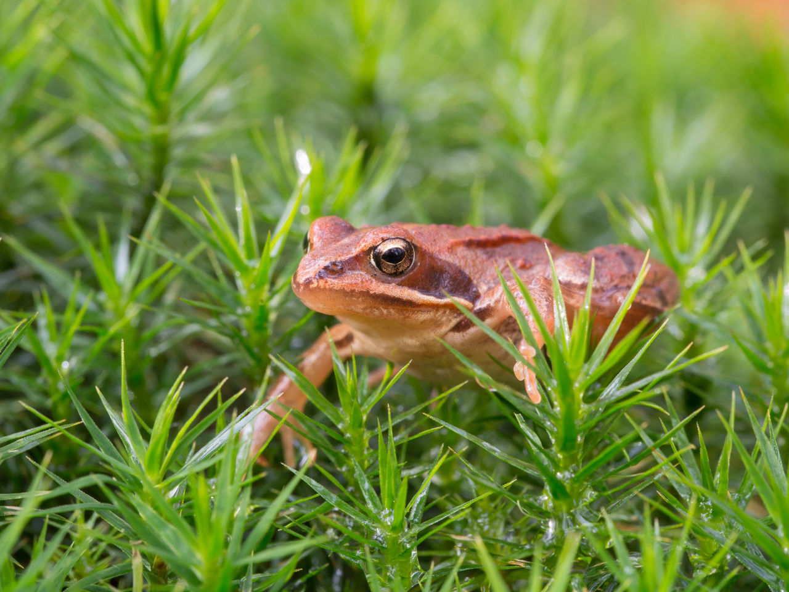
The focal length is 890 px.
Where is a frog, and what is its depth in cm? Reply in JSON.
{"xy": [431, 295], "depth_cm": 9.2}
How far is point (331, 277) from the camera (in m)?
0.088
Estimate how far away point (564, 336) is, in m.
0.079
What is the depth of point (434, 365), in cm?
9.6
